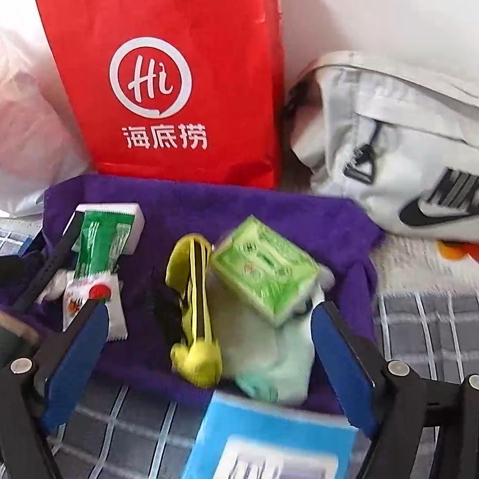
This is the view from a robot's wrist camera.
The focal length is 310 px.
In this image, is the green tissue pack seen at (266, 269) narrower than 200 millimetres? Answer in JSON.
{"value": true}

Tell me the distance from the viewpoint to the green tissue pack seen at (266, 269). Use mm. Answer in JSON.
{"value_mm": 216}

